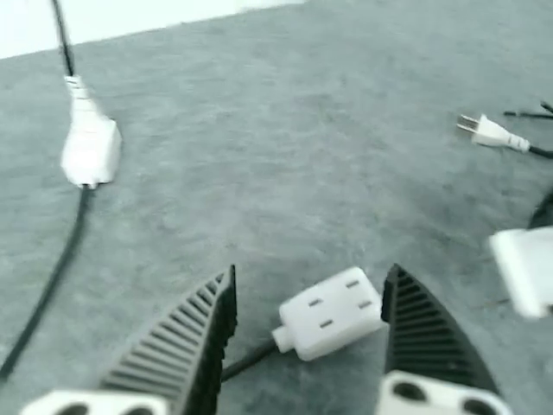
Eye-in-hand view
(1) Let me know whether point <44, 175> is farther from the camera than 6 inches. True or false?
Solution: true
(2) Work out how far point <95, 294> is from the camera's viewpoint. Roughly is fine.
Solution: 20 centimeters, roughly.
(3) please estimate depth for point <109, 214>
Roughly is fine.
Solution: It's 22 centimeters away.
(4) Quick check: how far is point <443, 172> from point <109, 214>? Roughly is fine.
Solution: Estimated: 20 centimeters.
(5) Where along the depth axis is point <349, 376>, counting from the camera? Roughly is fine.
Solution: Looks like 19 centimeters.
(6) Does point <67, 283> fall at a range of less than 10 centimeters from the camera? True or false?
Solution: false
